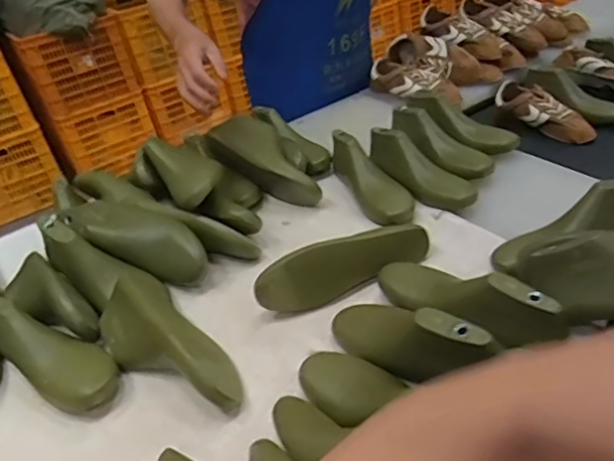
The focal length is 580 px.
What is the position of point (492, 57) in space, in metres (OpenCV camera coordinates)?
(0.432, -0.405, 1.295)

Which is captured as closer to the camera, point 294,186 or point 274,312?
point 274,312

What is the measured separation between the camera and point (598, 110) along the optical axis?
1.125 m

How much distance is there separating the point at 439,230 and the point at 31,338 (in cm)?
55.3

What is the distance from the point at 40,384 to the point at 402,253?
0.468m

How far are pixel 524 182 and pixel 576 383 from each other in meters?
0.750

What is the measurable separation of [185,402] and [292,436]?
0.647ft

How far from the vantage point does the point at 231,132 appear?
1048mm

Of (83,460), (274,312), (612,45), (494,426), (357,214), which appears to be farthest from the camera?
(612,45)

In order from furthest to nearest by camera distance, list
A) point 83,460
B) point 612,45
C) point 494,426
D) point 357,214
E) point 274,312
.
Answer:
point 612,45 > point 357,214 > point 274,312 > point 83,460 > point 494,426

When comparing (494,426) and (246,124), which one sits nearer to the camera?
(494,426)

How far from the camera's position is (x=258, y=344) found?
737 millimetres

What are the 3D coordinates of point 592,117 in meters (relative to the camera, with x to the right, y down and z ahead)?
(0.589, -0.233, 1.122)

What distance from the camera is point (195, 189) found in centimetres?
87.6

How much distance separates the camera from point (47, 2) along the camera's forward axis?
8.443ft

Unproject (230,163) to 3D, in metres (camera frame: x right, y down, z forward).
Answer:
(-0.132, -0.119, 1.047)

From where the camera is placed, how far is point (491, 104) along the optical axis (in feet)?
4.011

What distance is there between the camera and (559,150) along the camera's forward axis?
1.120 meters

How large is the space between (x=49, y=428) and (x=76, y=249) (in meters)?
0.237

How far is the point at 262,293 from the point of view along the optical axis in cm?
75.9

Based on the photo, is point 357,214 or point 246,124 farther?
point 246,124

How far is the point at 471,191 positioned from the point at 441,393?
0.678 metres

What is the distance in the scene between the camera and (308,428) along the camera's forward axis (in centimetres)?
56.1
